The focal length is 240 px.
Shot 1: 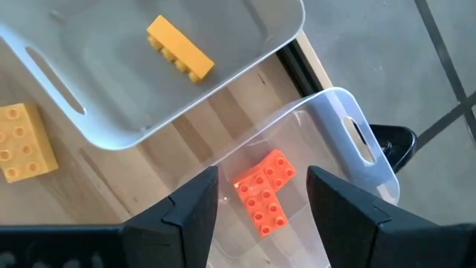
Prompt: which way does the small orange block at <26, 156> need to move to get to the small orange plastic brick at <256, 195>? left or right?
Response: right

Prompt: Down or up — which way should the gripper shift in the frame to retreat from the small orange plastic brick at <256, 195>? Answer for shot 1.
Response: up

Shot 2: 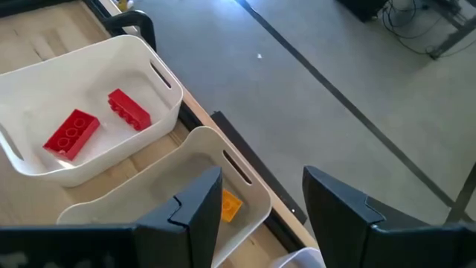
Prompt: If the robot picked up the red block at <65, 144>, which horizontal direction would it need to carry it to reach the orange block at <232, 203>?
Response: right

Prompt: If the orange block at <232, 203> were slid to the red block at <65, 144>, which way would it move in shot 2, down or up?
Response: up

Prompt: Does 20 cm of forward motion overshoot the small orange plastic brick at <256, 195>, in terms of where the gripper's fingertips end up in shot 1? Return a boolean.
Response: true

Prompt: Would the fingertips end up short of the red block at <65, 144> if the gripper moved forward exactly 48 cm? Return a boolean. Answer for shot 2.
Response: false

